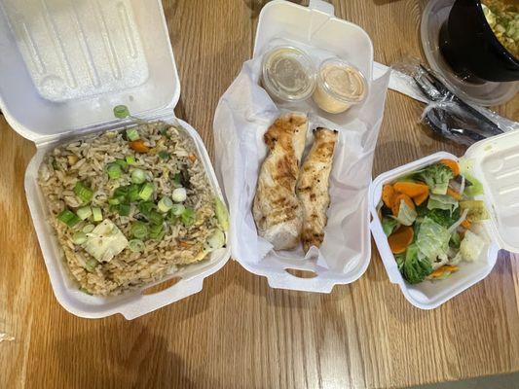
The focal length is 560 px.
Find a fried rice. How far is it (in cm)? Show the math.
Location: (104, 186)
Edge pixels: (38, 178), (221, 229)
Apparent span = sqrt((221 - 38)^2 + (229 - 178)^2) = 190 px
True span: about 18.8 cm
Distance = focal length * true span / apparent span = 560 * 18.8 / 190 = 55.4 cm
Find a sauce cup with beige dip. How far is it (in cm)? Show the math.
Location: (339, 87)
Edge pixels: (320, 108), (355, 67)
Apparent span = sqrt((355 - 320)^2 + (108 - 67)^2) = 54 px
True span: about 6.2 cm
Distance = focal length * true span / apparent span = 560 * 6.2 / 54 = 64.3 cm
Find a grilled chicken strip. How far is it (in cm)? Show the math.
Location: (280, 183)
Edge pixels: (276, 249), (287, 114)
Apparent span = sqrt((287 - 276)^2 + (249 - 114)^2) = 135 px
True span: about 14.9 cm
Distance = focal length * true span / apparent span = 560 * 14.9 / 135 = 61.8 cm
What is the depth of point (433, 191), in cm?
63.0
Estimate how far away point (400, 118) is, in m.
0.688
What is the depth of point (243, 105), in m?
0.605
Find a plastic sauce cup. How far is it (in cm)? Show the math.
Location: (288, 74)
Edge pixels: (272, 49), (304, 99)
Apparent span = sqrt((304 - 272)^2 + (99 - 49)^2) = 59 px
True span: about 6.9 cm
Distance = focal length * true span / apparent span = 560 * 6.9 / 59 = 65.5 cm
